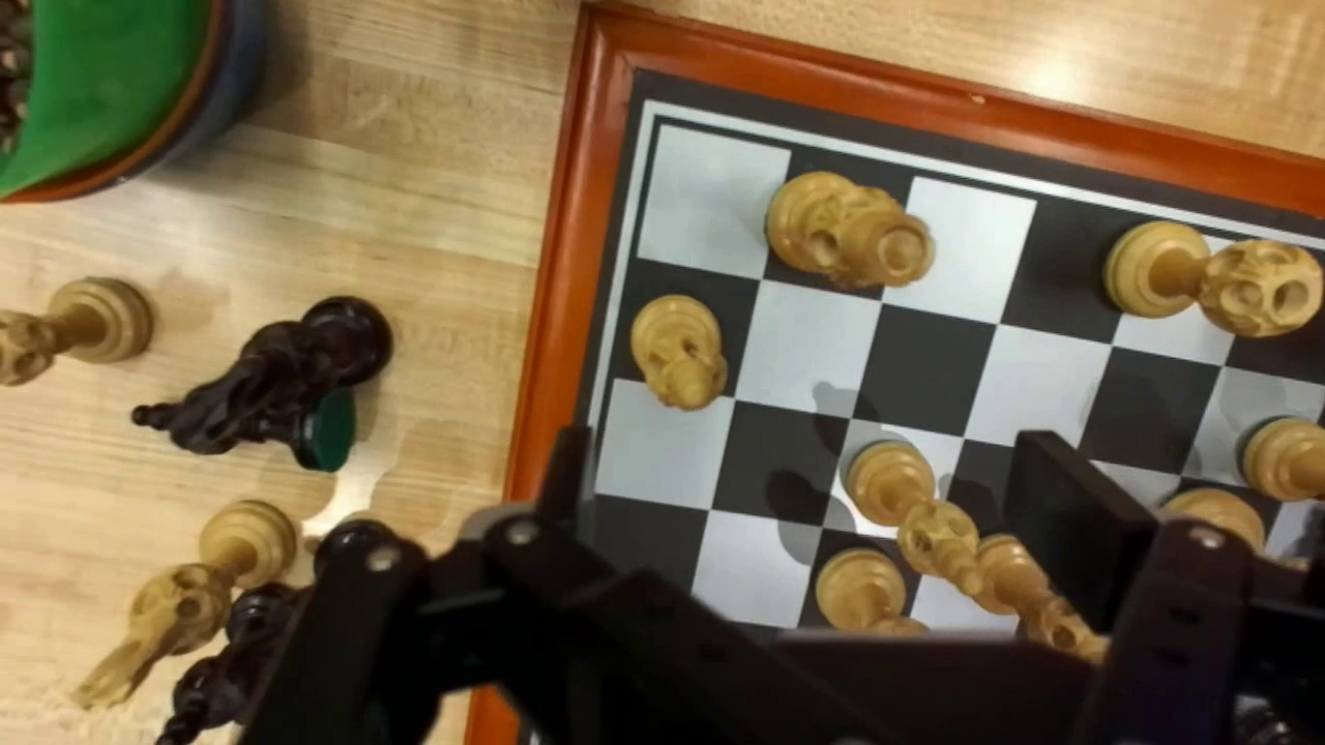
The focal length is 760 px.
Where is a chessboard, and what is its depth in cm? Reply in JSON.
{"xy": [807, 341], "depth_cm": 24.6}
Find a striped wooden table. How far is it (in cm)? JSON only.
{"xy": [435, 217], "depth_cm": 25.2}
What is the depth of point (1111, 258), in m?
0.24
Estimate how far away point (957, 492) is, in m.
0.26
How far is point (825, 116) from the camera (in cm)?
23.2
